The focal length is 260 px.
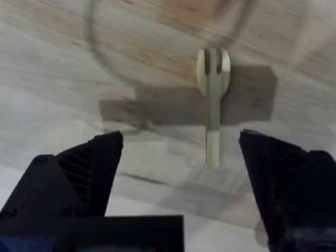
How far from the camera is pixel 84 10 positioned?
0.18 metres

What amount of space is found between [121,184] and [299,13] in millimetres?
220

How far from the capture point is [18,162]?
26.1cm

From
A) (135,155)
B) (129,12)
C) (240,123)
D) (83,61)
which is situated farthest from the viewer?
(135,155)

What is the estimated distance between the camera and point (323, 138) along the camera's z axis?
8.89 inches

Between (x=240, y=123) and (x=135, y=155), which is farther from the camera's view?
(x=135, y=155)

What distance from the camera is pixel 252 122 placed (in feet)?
0.72

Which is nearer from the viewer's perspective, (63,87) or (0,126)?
(63,87)

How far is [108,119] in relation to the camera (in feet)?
0.75

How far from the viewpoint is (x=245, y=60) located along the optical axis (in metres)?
0.19

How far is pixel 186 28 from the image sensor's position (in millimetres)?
183

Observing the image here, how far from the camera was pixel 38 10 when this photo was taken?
18.3cm

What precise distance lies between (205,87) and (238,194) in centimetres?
13.2

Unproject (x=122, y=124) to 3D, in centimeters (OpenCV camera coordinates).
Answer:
(-4.0, -0.2, 23.0)

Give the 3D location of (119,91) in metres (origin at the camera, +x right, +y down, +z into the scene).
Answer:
(-0.040, -0.029, 0.212)

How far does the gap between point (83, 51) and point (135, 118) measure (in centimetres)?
6.8

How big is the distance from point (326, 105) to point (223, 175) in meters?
0.11

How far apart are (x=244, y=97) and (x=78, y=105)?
0.14 metres

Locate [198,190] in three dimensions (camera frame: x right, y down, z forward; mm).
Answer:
(32, 67, 269)

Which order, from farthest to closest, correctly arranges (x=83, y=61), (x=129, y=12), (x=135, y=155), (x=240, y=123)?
(x=135, y=155)
(x=240, y=123)
(x=83, y=61)
(x=129, y=12)

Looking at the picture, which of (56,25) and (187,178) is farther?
(187,178)

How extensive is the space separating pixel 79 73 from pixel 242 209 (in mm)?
217

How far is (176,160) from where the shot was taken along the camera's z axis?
248 millimetres
